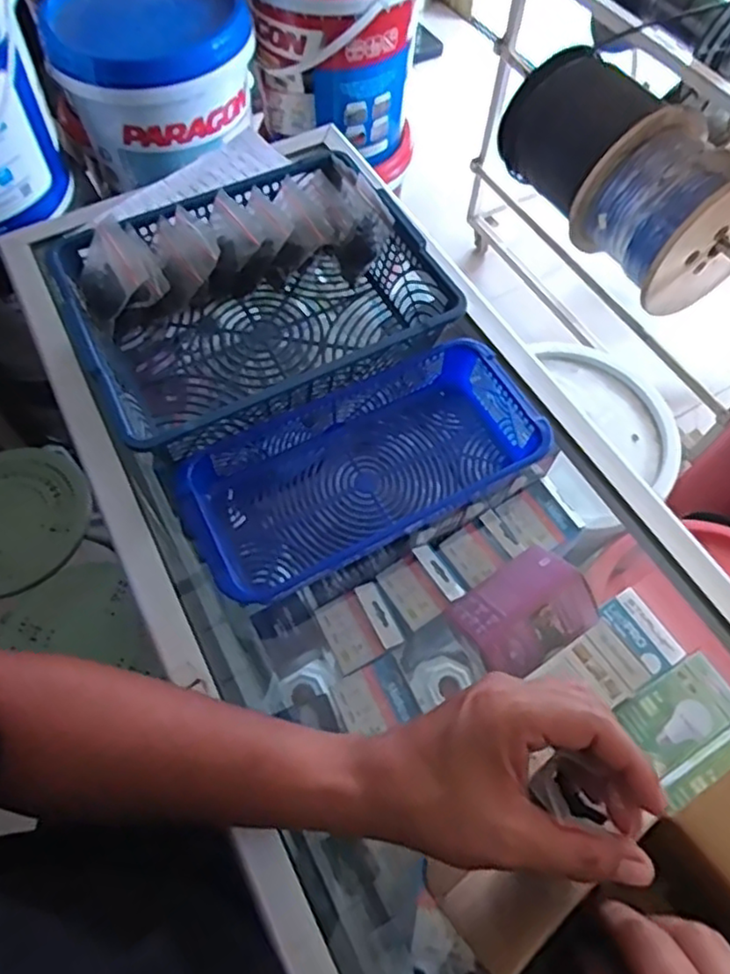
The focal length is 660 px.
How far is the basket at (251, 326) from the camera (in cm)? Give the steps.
Edges: (81, 365), (411, 224)
Real size ≈ 31.3 cm
Size in the image = sqrt((411 - 81)^2 + (365 - 224)^2) = 359 px
Depth = focal length * real size / size in the image = 660 * 31.3 / 359 = 57.5 cm
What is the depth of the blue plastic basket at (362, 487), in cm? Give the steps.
Edges: (196, 547), (521, 391)
Real size ≈ 28.4 cm
Size in the image = sqrt((521 - 196)^2 + (547 - 391)^2) = 361 px
Depth = focal length * real size / size in the image = 660 * 28.4 / 361 = 51.9 cm
